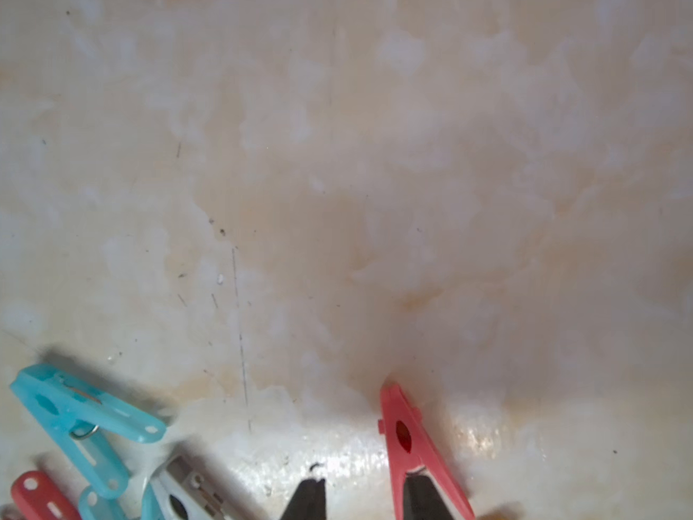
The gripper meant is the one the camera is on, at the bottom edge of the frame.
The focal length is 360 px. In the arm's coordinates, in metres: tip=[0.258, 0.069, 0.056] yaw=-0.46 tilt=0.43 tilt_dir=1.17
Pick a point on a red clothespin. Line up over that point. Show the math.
Red clothespin: at (412, 450)
Where the gripper would land: (373, 438)
Gap right in the image ~ 0.014 m
Gap up in the image ~ -0.001 m
Image right, in the arm's axes = (cos(yaw), sin(yaw)) = (cos(-0.46), sin(-0.46)) = (0.896, -0.444)
Image up, in the arm's axes = (-sin(yaw), cos(yaw)) = (0.444, 0.896)
Move = gap right * image right + gap up * image up = 0.014 * (0.896, -0.444) + (-0.001) * (0.444, 0.896) = (0.012, -0.007) m
Goal = tip + move = (0.258, 0.069) + (0.012, -0.007) = (0.270, 0.062) m
Length of the move = sqrt(0.012**2 + (-0.007)**2) = 0.014 m
Lined up before the move (within 0.02 m)? 0.014 < 0.02, so yes
